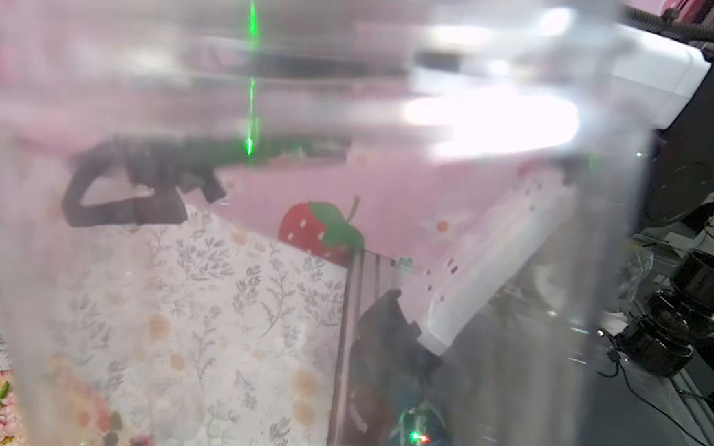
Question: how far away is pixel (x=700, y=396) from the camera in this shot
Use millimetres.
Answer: ~795 mm

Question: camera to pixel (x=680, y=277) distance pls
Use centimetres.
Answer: ~78 cm

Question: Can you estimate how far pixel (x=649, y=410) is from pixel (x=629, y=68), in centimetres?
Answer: ~59 cm

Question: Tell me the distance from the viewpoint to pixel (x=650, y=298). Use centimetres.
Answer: ~81 cm

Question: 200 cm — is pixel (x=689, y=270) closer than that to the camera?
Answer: Yes

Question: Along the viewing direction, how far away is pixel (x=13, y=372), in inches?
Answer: ~16 in

